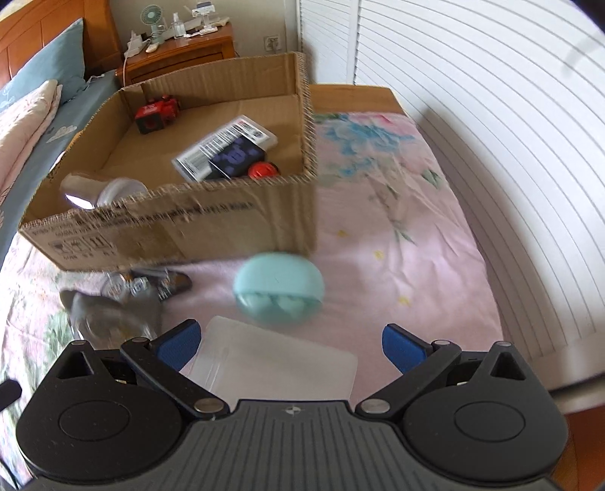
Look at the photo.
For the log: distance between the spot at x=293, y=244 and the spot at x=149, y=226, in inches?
roughly 3.8 in
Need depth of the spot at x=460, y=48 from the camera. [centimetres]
roughly 25.7 cm
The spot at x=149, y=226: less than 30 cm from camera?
yes
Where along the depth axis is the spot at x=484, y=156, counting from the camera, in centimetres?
roughly 30.4 cm
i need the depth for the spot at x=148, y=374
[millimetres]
roughly 66 mm
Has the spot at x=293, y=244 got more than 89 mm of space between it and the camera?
yes
